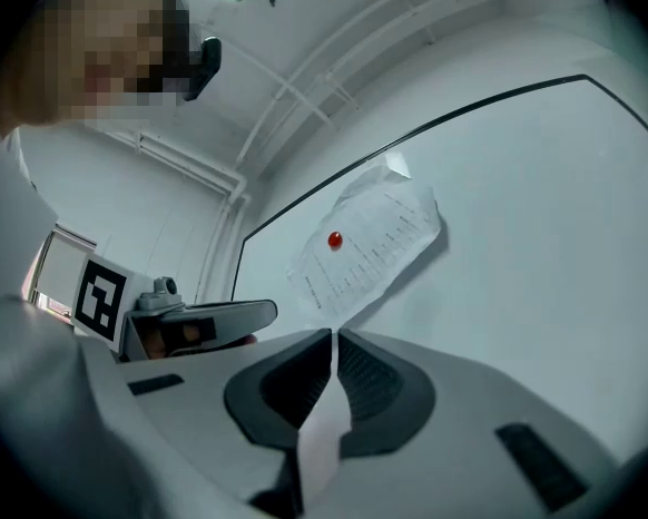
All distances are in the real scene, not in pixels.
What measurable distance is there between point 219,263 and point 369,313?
1.902 m

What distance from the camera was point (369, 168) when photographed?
0.954 ft

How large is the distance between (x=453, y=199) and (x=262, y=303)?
26.9 cm

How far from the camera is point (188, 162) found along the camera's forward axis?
1.420 m

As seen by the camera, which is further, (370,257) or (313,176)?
(313,176)

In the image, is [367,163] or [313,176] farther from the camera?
[313,176]

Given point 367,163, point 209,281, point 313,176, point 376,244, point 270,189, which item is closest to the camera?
point 376,244

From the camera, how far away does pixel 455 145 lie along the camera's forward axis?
0.647ft

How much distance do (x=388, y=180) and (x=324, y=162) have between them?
1208 millimetres

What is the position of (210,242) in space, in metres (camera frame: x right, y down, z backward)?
(-1.270, -0.180, -1.690)

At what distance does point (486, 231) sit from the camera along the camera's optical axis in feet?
0.500

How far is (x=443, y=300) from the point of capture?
170 millimetres

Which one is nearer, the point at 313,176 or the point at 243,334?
the point at 243,334

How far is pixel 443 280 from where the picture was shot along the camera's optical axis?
17.6 cm

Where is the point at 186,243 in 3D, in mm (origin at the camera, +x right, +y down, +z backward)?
(-1459, -152, -1504)

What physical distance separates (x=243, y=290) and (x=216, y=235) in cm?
154.9

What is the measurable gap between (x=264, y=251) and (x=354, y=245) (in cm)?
33.8

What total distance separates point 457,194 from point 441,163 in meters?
0.069

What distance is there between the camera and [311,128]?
67.42 inches

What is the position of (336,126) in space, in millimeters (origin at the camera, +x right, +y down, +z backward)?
(116, -1286, -1351)

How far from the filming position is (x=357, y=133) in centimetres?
105.3

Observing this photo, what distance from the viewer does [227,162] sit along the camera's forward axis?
71.00 inches

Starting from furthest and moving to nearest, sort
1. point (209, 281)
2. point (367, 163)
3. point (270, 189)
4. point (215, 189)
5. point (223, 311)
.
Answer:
point (270, 189)
point (215, 189)
point (209, 281)
point (367, 163)
point (223, 311)
